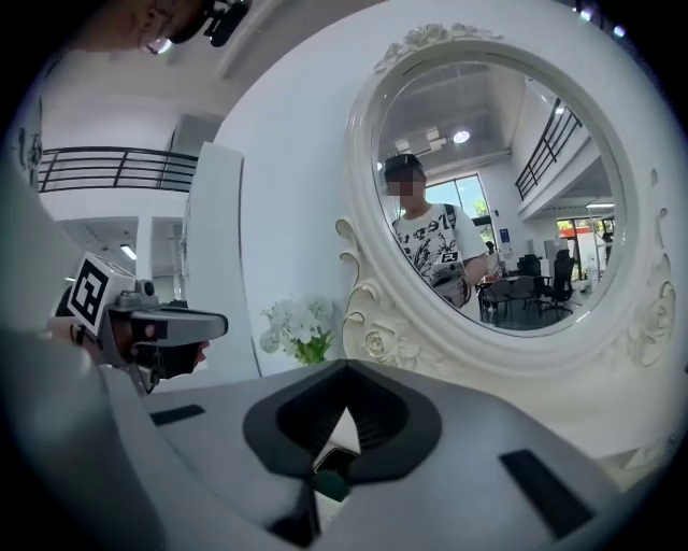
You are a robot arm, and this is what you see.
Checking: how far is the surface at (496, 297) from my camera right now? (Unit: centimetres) ~18.4 centimetres
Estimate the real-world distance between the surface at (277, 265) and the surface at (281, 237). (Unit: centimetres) ~9.5 centimetres
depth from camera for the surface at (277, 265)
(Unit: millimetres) ~525 millimetres
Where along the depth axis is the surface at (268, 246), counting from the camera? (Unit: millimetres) ~559 millimetres
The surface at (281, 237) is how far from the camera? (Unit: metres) ~0.501 metres
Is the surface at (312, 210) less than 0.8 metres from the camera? Yes
